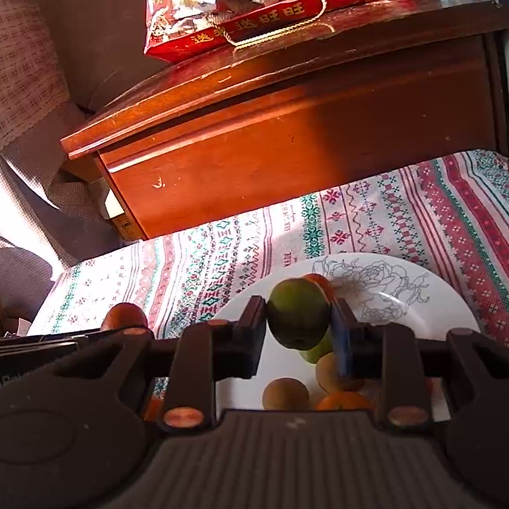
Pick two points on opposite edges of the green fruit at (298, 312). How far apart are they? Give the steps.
Physical size ≈ 2.7 cm
Edge pixels: (293, 348), (303, 279)
Size in pixels = √((303 − 293)² + (348 − 279)²) = 70 px
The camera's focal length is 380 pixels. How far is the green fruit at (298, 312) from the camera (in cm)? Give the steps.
Distance from the camera = focal length × physical size ÷ size in pixels = 380 × 2.7 ÷ 70 = 14.7 cm
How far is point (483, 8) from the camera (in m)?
0.272
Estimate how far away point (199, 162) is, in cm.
39.7
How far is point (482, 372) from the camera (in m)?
0.066
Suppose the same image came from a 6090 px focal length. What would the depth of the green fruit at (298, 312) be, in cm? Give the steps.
Distance from the camera = focal length × physical size ÷ size in pixels = 6090 × 2.7 ÷ 70 = 234.9 cm
